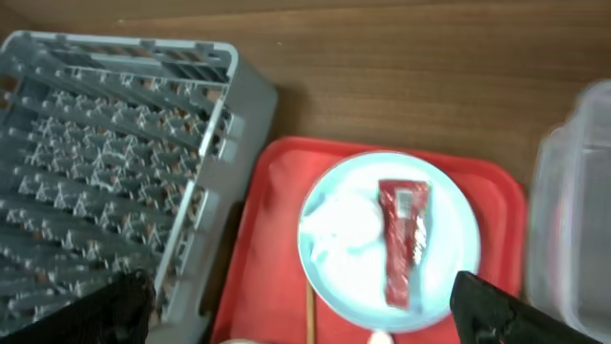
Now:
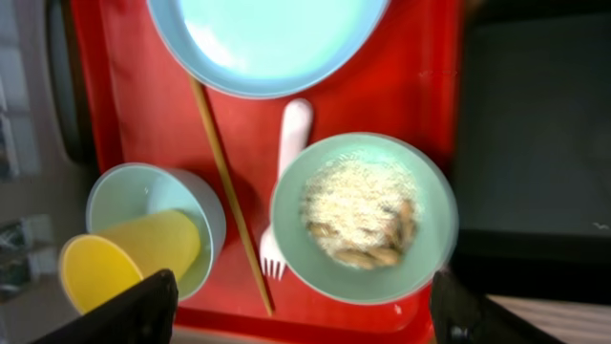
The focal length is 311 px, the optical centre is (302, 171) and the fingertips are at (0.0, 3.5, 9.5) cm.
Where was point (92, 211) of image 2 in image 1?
out of view
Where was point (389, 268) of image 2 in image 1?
out of view
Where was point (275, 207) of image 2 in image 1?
out of view
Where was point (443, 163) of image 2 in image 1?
out of view
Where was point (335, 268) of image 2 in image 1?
out of view
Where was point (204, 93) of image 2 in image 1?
[314, 299]
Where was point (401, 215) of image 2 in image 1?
out of view
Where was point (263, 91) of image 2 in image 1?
[357, 317]
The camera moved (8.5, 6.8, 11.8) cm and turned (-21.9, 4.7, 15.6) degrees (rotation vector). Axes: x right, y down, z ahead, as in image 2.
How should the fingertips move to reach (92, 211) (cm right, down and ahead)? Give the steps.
Same point in image 1: out of view, so can't triangulate
Depth by eye ≈ 25.6 cm
Right of the camera ≈ -17.5 cm
Down from the camera ≈ 3.4 cm
Offset = (right, down, depth) - fingertips = (-17.5, 3.4, 25.6) - (0.0, 3.5, 9.5) = (-17.5, -0.1, 16.1) cm
Between the fingers? no
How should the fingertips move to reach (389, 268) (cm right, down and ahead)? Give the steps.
Same point in image 1: out of view, so can't triangulate
Depth by eye ≈ 23.7 cm
Right of the camera = (x - centre x) * depth / focal length = (389 - 302) * 23.7 / 311 = 6.6 cm
Down from the camera = (y - centre y) * depth / focal length = (268 - 171) * 23.7 / 311 = 7.4 cm
Offset = (right, down, depth) - fingertips = (6.6, 7.4, 23.7) - (0.0, 3.5, 9.5) = (6.6, 3.9, 14.2) cm
Between the fingers? no
